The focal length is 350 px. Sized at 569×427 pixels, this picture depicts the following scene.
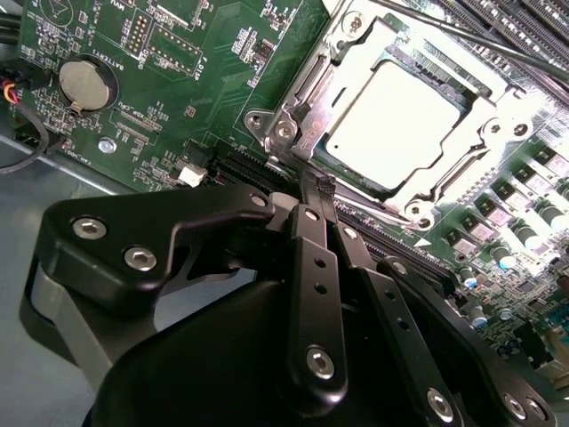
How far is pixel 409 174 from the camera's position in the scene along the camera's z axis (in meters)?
0.151

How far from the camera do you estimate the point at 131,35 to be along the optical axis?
0.439 ft

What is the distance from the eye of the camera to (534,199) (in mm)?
158

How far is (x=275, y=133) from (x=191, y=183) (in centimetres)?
4.1

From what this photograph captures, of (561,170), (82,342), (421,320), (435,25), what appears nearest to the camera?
(82,342)

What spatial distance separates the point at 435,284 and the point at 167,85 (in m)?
0.162

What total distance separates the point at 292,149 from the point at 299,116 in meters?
0.014

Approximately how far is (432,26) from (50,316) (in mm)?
144

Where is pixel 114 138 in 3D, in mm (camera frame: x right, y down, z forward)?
(-76, -33, 158)

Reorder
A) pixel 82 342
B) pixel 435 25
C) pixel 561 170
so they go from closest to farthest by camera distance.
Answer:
1. pixel 82 342
2. pixel 435 25
3. pixel 561 170

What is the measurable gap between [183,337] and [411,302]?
7.1 centimetres

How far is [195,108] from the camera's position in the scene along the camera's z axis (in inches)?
5.82

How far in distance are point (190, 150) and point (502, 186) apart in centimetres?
13.8

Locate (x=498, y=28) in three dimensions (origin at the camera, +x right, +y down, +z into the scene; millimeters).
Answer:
(75, -65, 122)

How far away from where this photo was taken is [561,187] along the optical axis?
156mm

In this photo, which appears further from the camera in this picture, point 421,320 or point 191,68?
point 191,68

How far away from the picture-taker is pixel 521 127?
0.145 metres

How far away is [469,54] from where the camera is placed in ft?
0.421

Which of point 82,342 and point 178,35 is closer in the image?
point 82,342

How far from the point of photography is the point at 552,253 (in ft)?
0.576

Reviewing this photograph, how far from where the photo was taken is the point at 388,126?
0.139 metres

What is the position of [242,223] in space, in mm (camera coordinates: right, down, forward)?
(-12, 4, 104)
